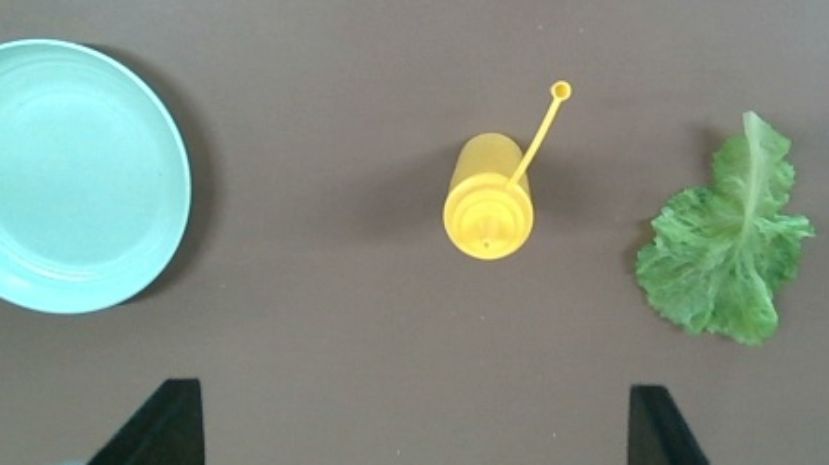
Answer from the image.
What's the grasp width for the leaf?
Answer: Roughly 10.4 cm
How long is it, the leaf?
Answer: Roughly 16.0 cm
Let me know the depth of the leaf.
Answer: Roughly 50.8 cm
